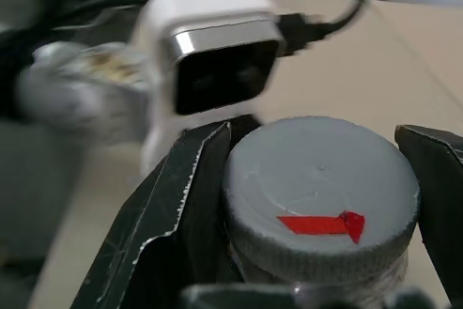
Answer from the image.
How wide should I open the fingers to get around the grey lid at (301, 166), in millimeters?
approximately 41 millimeters
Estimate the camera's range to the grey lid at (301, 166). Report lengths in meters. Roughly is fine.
approximately 0.09 meters
